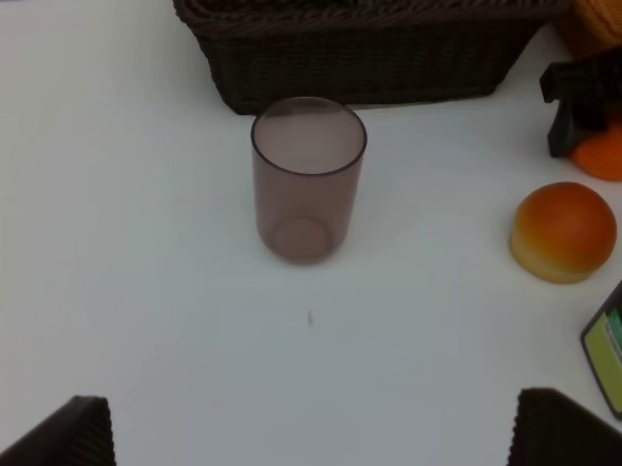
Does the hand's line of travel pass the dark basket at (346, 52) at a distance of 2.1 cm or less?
No
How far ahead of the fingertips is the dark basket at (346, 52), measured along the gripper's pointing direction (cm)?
That'd be 39.3 cm.
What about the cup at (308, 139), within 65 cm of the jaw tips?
Yes
